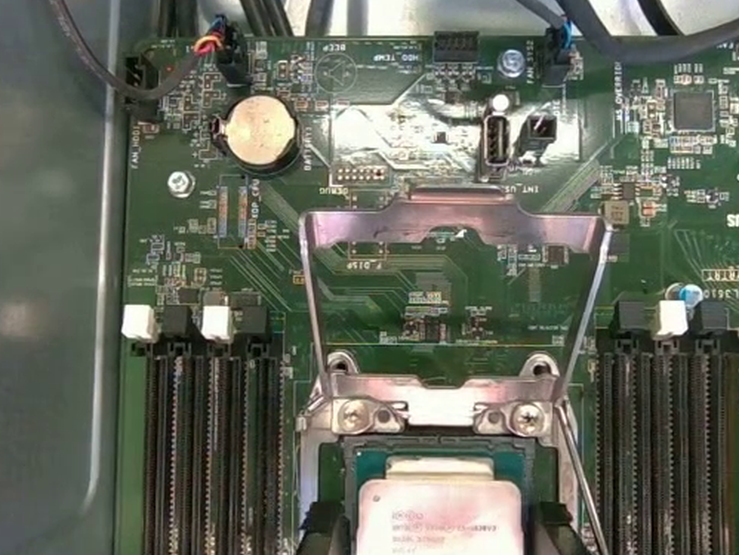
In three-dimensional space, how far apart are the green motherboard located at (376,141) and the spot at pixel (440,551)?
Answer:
approx 0.114m
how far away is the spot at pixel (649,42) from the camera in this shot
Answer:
The depth is 0.158m.
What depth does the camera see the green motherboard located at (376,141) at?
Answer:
Close to 0.170m.
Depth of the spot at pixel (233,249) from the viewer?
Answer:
Close to 0.170m.
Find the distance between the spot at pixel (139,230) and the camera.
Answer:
0.172m, roughly.
